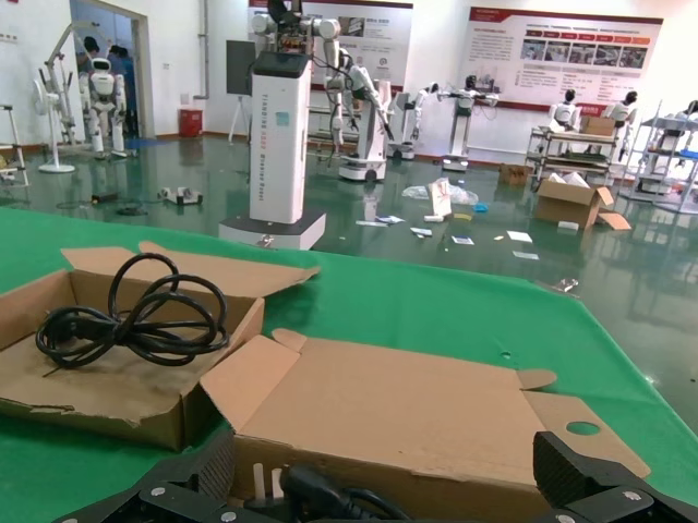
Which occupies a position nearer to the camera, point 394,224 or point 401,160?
point 394,224

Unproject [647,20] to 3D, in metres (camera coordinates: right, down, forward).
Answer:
(4.084, -3.371, 5.833)

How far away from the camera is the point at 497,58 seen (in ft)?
21.02

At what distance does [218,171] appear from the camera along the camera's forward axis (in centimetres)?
535.1

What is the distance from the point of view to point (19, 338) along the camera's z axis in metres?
0.45

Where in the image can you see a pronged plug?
[296,491]

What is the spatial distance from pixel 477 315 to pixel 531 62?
695.7 cm

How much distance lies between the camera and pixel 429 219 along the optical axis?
416.9cm

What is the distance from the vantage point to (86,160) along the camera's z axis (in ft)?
16.91

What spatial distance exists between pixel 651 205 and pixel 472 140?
8.823 feet

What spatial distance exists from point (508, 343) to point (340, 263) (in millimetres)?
311

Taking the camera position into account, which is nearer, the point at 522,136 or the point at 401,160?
the point at 522,136

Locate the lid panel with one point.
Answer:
(404, 404)

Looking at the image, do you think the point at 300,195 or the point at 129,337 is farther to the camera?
the point at 300,195

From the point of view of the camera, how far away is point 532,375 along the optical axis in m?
0.45

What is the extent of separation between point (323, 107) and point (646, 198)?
4.78 meters

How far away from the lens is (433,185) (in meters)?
4.42

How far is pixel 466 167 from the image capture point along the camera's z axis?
6851 mm

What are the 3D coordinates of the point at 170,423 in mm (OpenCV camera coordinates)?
(-135, 119, 317)
